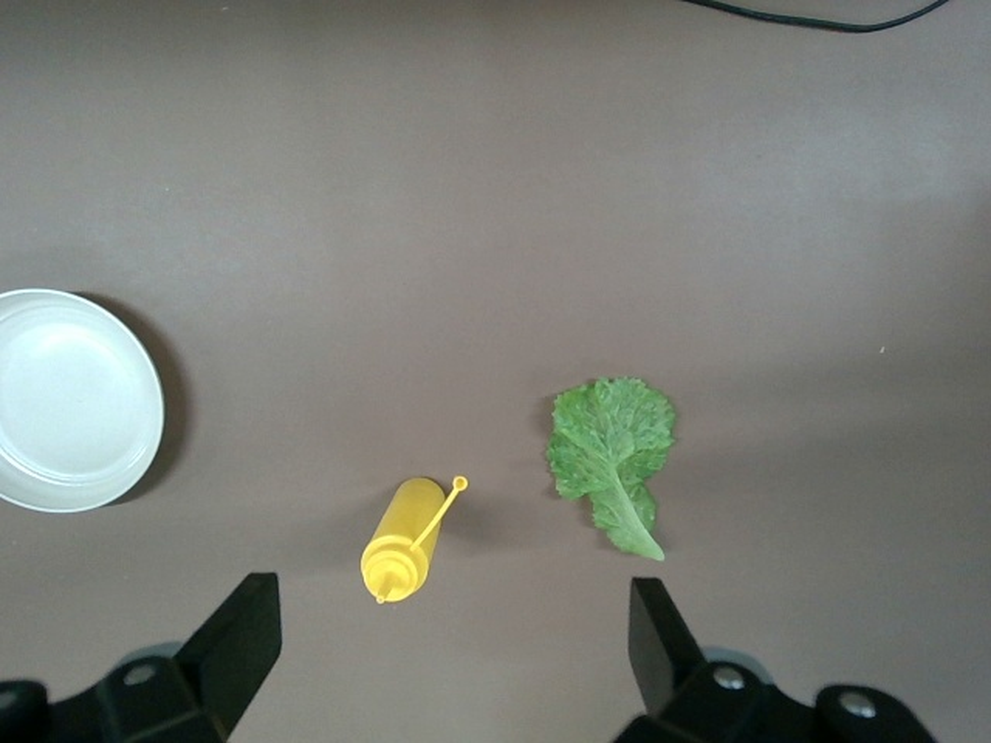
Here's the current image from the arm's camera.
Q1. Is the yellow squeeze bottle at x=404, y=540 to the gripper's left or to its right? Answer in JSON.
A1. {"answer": "left"}

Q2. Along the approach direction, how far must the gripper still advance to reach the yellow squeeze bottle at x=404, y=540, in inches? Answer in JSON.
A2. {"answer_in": 9.8}

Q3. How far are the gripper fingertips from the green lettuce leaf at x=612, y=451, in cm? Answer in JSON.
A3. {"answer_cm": 38.2}

